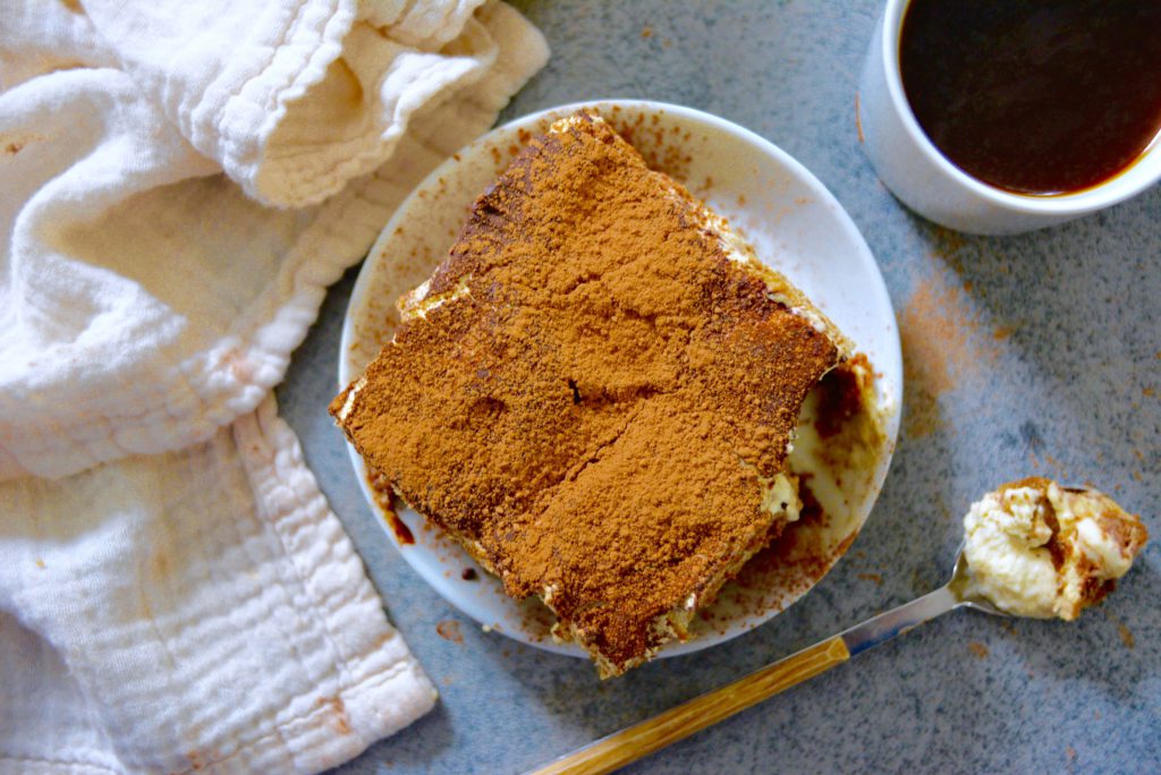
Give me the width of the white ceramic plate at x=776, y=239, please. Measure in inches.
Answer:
6.1 inches
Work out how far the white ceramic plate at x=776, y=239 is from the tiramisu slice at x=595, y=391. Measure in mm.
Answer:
81 millimeters
